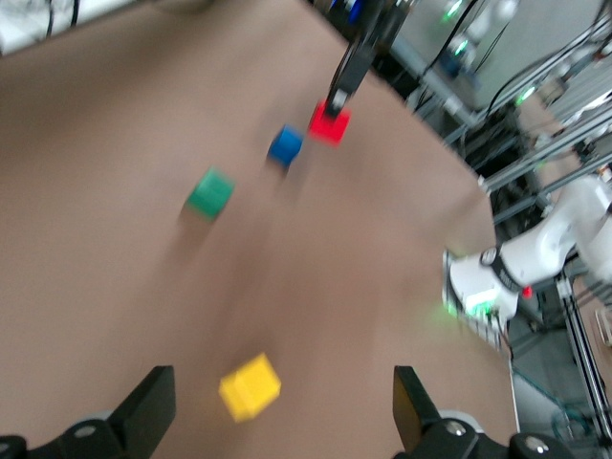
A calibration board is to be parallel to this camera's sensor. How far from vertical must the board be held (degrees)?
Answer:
41
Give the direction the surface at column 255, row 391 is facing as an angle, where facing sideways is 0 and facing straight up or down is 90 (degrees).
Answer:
81
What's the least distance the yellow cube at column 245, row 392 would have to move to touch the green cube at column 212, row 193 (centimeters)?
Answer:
22.4
